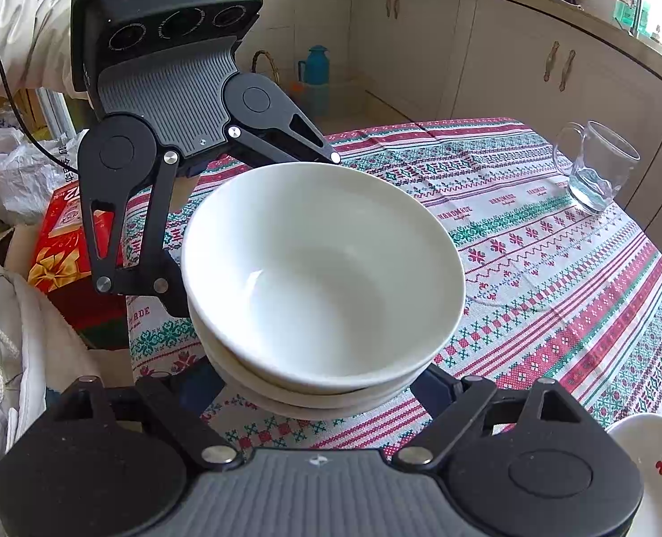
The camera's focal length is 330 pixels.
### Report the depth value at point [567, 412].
6.7 centimeters.

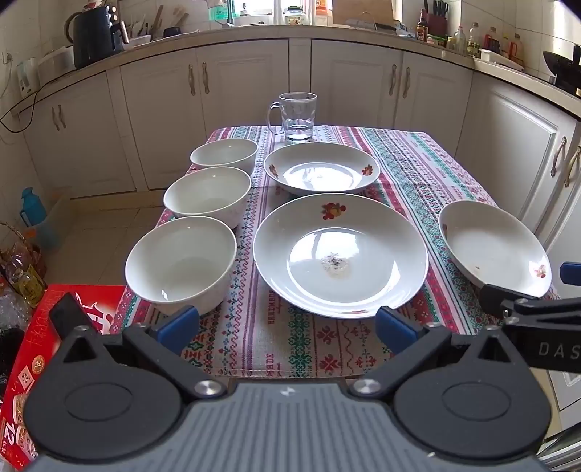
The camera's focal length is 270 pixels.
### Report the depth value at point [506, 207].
79.4 centimeters.

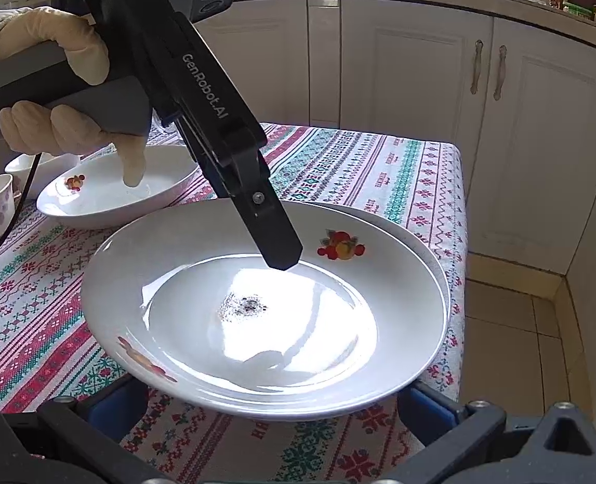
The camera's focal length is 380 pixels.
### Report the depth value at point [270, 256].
16.6 centimeters.

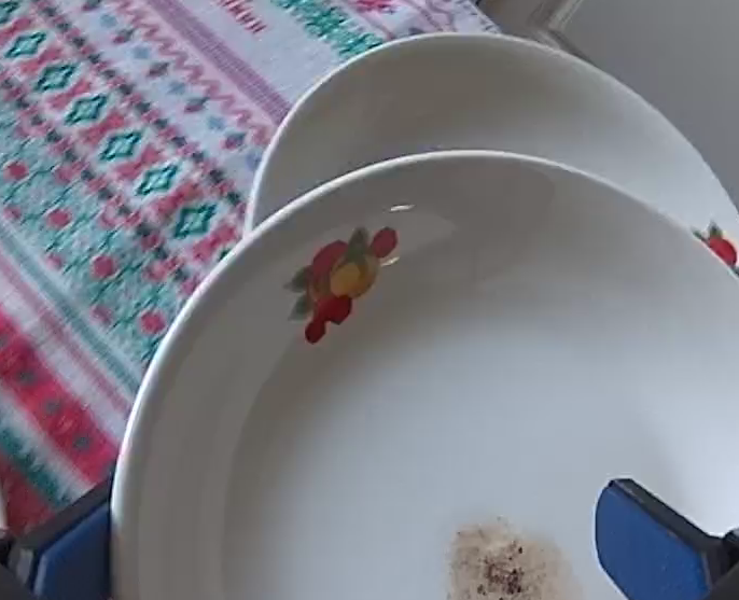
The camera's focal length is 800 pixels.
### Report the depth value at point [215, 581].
13.6 centimeters.

